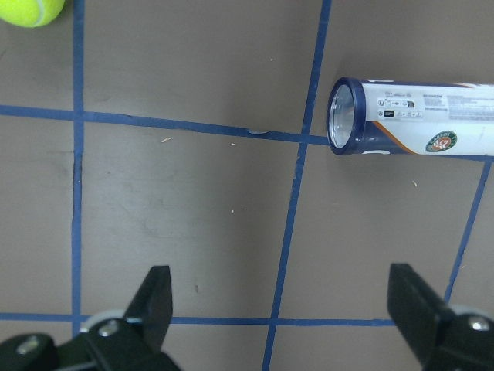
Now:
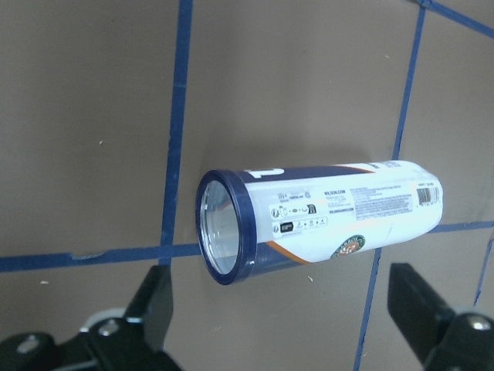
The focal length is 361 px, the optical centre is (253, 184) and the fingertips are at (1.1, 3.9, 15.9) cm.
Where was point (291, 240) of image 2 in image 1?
[392, 124]
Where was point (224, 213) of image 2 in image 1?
[348, 116]
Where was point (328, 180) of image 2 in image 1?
[429, 88]
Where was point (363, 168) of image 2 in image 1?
[464, 85]
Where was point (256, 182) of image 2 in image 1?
[370, 84]
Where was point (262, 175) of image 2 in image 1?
[376, 81]
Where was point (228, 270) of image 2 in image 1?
[343, 144]
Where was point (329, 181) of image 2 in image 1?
[429, 89]
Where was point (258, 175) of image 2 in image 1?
[374, 80]
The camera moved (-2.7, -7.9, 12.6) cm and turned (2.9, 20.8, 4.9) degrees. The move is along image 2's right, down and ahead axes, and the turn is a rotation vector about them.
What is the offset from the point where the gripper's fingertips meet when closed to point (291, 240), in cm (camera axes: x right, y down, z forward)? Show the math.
Match in image 1: (392, 124)
Lens distortion: small
With the camera's turn undone = (392, 124) rotated by (-2.9, -20.8, -4.9) degrees = (250, 141)
Shift in y = 141 - 240 = -99 px
Pixels from centre = 141 - 184 = -43 px
Depth = (focal length × move down - pixels from centre × move ahead) / shift = (361 × (-7.9) - (-43) × 12.6) / (-99) = (-2851.9 - (-541.8)) / (-99) = -2310.1 / (-99) = 23.3 cm
Right of the camera = (x - centre x) × depth / focal length = (291 - 253) × 23.3 / 361 = 2.5 cm
Down from the camera = (y - centre y) × depth / focal length = (240 - 184) × 23.3 / 361 = 3.6 cm
From the fingertips = (right, down, depth) - fingertips = (2.5, 3.6, 23.3) - (1.1, 3.9, 15.9) = (1.4, -0.3, 7.4) cm
Between the fingers? no
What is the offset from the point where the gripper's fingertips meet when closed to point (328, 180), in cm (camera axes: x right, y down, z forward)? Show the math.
Match in image 1: (429, 88)
Lens distortion: small
With the camera's turn undone = (429, 88) rotated by (-2.9, -20.8, -4.9) degrees = (278, 108)
Shift in y = 108 - 180 = -72 px
Pixels from centre = 108 - 184 = -76 px
Depth = (focal length × move down - pixels from centre × move ahead) / shift = (361 × (-7.9) - (-76) × 12.6) / (-72) = (-2851.9 - (-957.6)) / (-72) = -1894.3 / (-72) = 26.3 cm
Right of the camera = (x - centre x) × depth / focal length = (328 - 253) × 26.3 / 361 = 5.5 cm
Down from the camera = (y - centre y) × depth / focal length = (180 - 184) × 26.3 / 361 = -0.3 cm
From the fingertips = (right, down, depth) - fingertips = (5.5, -0.3, 26.3) - (1.1, 3.9, 15.9) = (4.4, -4.2, 10.4) cm
Between the fingers? no
